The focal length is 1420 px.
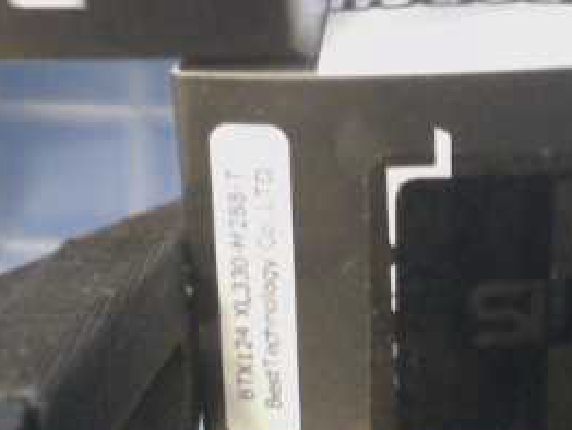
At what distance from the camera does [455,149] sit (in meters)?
0.137

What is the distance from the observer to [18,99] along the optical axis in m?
0.204

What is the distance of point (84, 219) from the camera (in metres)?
0.209

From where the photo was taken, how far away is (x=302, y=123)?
138 millimetres

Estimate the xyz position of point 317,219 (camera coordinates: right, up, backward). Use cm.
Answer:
(0.3, 0.0, -14.0)

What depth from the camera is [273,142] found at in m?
0.139

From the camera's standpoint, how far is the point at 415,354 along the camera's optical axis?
0.470ft

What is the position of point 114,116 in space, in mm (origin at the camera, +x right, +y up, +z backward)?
(-24, 14, -205)

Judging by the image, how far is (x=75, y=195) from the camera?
0.685 ft

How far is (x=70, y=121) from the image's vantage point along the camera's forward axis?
205mm

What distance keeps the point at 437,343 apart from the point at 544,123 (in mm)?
25

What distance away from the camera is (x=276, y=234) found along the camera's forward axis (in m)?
0.141

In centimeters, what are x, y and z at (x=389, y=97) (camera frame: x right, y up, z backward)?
(1.0, 1.1, -13.6)
